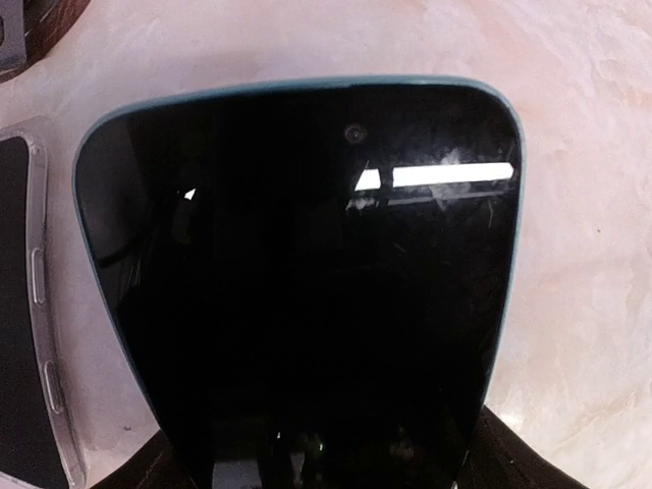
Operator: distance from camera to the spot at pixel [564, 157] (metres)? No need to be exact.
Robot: 0.11 m
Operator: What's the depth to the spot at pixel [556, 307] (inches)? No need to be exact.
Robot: 4 in
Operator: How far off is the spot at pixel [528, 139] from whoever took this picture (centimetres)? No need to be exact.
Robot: 11 cm
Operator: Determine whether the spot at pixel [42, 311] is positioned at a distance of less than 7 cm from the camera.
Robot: No
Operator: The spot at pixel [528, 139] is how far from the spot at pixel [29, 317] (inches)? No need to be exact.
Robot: 8 in
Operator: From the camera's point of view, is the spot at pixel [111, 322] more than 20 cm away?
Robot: No
